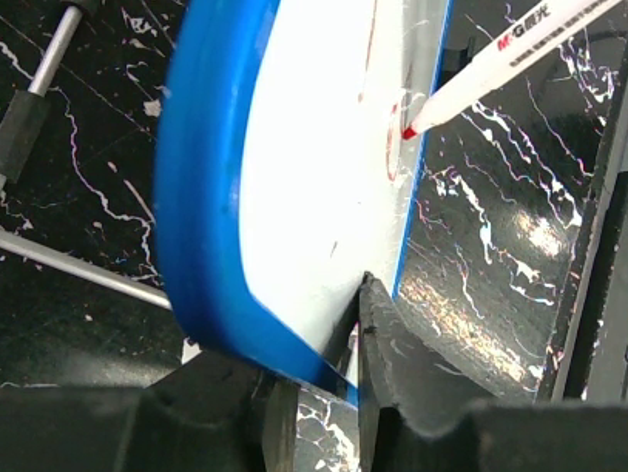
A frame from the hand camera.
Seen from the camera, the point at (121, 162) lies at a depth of 21 cm.
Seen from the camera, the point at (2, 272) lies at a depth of 18 cm.
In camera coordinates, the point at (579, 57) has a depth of 40 cm.
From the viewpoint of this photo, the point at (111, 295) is 20 cm away.
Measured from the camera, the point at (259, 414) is 8 cm away.
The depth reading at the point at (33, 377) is 18 cm.
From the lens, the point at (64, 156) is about 19 cm away.
